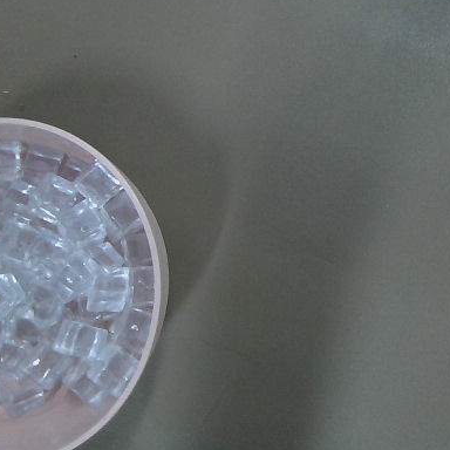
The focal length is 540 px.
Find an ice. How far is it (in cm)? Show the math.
Location: (97, 185)
Opposite edges: (84, 171), (110, 197)
Size in pixels = √((110 - 84)² + (197 - 171)²) = 37 px
Actual size ≈ 2.2 cm
Depth = focal length · actual size / size in pixels = 540 · 2.2 / 37 = 32.1 cm
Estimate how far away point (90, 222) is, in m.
0.346
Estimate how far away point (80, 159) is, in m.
0.346
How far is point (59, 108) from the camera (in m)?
0.417
